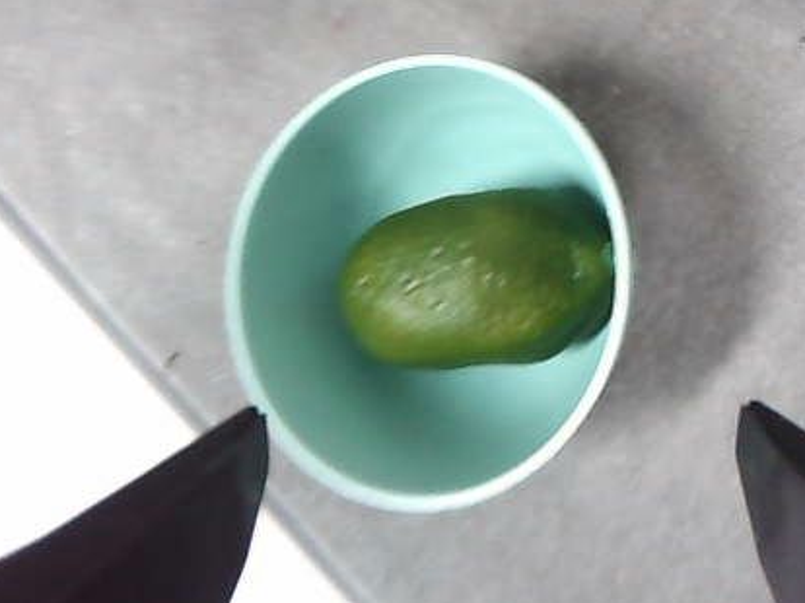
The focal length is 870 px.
Sliding the dull olive-green avocado over to the teal bowl at (415,129) would move it in the image in this vertical direction: up.
On the horizontal axis of the image, the teal bowl at (415,129) is positioned relative to the gripper on the left.
